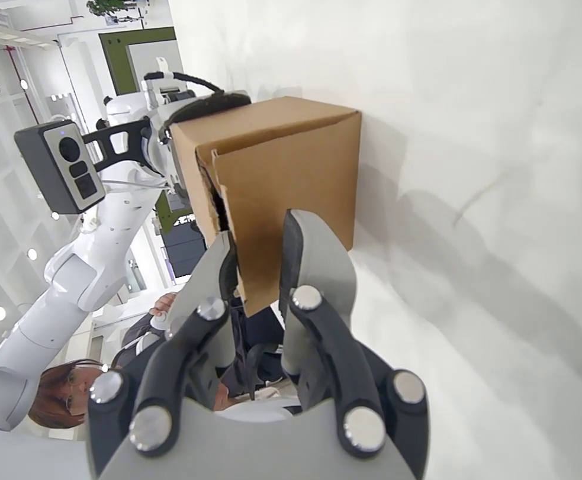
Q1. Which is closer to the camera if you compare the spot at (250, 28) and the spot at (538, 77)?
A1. spot at (538, 77)

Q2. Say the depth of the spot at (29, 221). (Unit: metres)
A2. 5.245

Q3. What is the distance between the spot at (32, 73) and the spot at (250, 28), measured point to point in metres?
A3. 8.392

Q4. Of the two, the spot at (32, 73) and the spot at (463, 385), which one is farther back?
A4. spot at (32, 73)

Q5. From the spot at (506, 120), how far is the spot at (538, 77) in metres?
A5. 0.012

